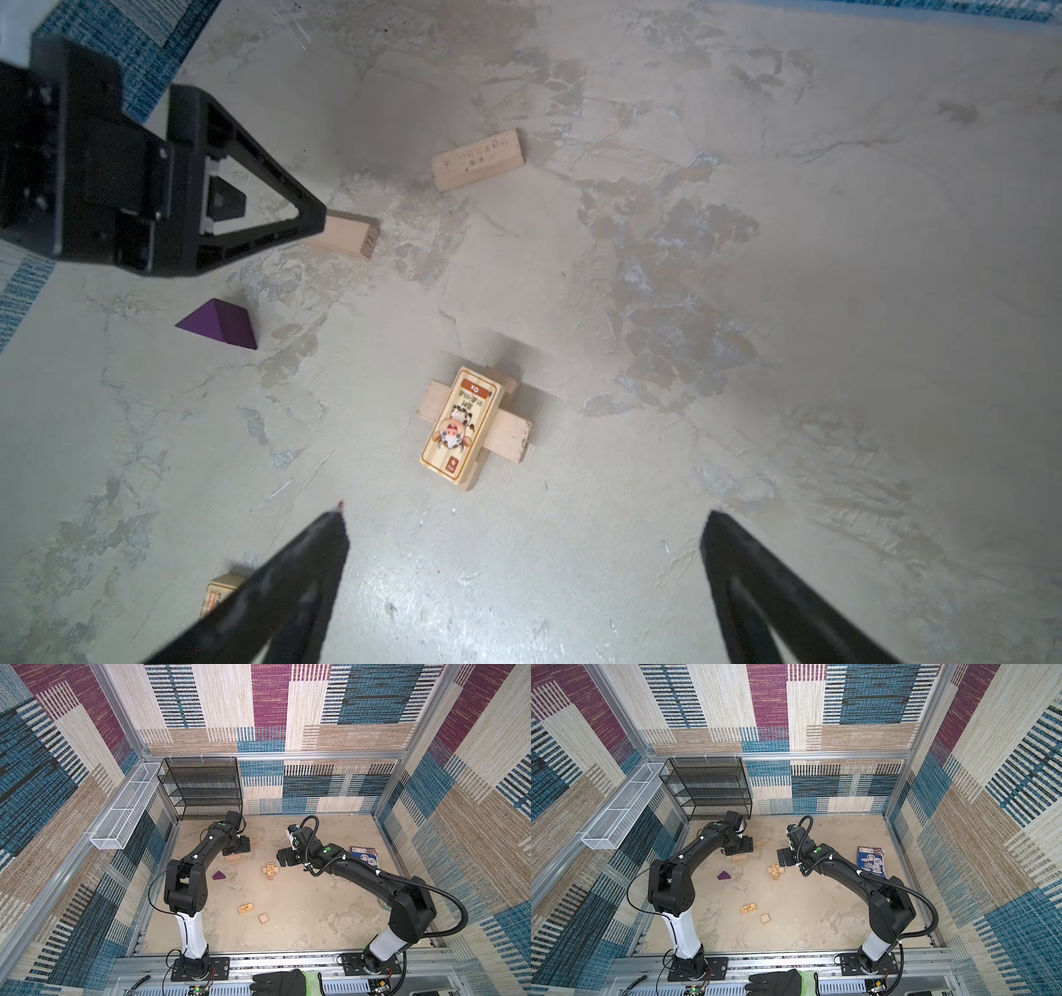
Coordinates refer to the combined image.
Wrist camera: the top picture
Query: How distant is the purple wedge @ (222, 325) from the gripper fingertips? Reply in plain English.
Result: Estimated at 319mm.
